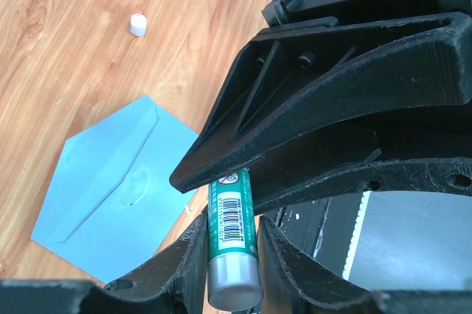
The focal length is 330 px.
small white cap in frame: YES
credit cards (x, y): Credit cards not found
